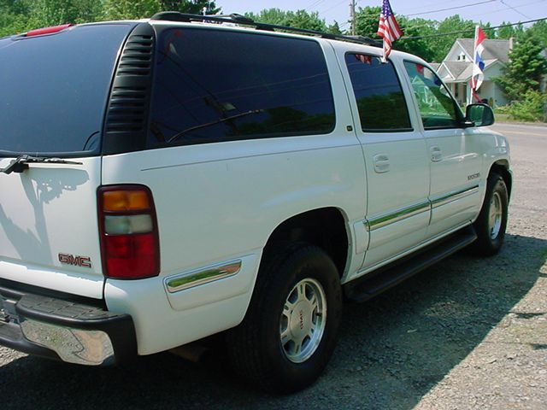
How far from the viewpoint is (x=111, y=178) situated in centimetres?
241

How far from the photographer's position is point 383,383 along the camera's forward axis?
3.43m

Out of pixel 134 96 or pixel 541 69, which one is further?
pixel 541 69

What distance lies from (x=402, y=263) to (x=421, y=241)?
25cm

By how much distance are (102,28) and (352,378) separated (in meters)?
2.46

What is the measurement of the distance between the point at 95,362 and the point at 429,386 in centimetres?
199

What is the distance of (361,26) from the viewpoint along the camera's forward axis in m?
62.7

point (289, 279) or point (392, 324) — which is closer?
point (289, 279)

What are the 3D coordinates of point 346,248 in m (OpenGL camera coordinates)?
(0.48, -0.28, -3.68)

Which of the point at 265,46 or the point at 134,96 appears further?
the point at 265,46

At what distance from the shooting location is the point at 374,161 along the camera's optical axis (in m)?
3.78

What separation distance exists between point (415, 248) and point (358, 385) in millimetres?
1496

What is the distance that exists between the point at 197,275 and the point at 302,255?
2.51 feet

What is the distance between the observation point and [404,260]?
4523 millimetres

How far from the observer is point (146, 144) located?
2480 millimetres

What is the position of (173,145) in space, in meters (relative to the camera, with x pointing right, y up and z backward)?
(-0.46, 0.27, -2.58)

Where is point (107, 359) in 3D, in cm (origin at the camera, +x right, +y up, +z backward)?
(-73, -68, -247)

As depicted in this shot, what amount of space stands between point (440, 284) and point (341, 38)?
2507mm

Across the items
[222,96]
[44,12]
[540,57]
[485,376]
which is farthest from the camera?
[44,12]

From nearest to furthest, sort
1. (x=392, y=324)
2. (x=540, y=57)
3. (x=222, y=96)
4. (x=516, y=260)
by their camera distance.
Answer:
(x=222, y=96) → (x=392, y=324) → (x=516, y=260) → (x=540, y=57)

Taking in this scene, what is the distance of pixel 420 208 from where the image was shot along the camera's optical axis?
171 inches

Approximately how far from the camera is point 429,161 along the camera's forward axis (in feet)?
14.5

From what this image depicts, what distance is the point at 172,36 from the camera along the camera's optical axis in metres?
2.71
